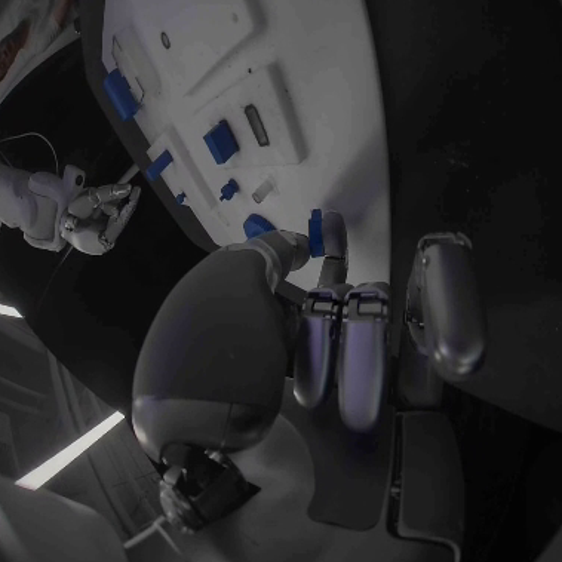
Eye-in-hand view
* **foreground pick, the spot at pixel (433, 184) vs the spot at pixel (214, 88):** the spot at pixel (433, 184)
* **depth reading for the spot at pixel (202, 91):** 5.2 in
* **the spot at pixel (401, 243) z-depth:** 4.9 in
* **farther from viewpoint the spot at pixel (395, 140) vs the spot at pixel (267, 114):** the spot at pixel (267, 114)
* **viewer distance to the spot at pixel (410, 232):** 4.5 in
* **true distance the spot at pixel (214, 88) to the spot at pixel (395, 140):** 5.2 in
